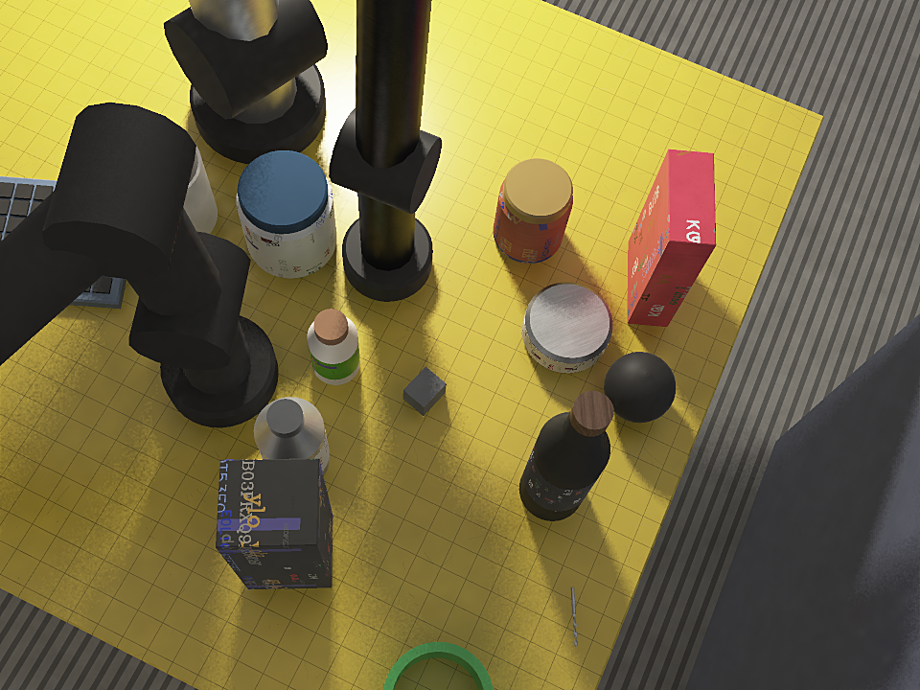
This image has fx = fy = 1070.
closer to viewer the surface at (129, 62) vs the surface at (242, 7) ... surface at (242, 7)
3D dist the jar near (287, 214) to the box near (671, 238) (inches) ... 13.5
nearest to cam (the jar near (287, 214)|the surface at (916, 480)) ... jar near (287, 214)
